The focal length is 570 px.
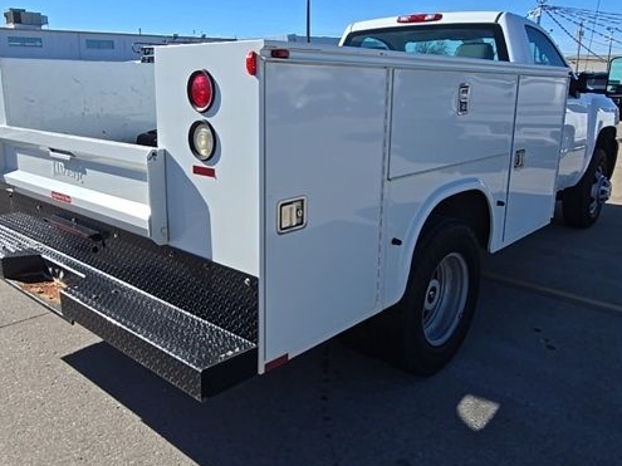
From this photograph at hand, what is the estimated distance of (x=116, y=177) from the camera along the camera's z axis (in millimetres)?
2695

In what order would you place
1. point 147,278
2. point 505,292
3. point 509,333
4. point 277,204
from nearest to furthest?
point 277,204, point 147,278, point 509,333, point 505,292

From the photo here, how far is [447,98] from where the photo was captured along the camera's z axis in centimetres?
291

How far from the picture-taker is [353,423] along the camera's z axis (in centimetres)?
295

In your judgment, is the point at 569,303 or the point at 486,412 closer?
the point at 486,412

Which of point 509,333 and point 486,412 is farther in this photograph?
point 509,333

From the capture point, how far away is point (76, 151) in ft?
9.39

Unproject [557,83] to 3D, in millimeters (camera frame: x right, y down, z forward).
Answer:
(1874, -1139, 4343)

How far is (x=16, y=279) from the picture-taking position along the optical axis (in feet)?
10.00

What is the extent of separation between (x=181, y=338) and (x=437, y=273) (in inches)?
69.0

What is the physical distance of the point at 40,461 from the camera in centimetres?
260

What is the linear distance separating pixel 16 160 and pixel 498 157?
2983 mm

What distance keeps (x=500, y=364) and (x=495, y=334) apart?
0.44m

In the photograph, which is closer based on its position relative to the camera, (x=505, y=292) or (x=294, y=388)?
(x=294, y=388)

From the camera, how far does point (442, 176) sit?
3053 mm

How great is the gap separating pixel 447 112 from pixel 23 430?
263 cm

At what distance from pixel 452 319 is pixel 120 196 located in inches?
84.4

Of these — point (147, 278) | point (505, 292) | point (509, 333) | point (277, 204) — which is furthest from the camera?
point (505, 292)

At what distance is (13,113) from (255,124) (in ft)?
7.15

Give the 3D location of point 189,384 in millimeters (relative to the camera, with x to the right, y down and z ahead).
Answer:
(-443, 550, 2101)

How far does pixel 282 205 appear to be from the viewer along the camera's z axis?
2.14 meters

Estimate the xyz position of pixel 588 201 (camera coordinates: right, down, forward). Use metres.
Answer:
(3.13, -0.36, 6.49)

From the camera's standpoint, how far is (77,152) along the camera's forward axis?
2.86 m
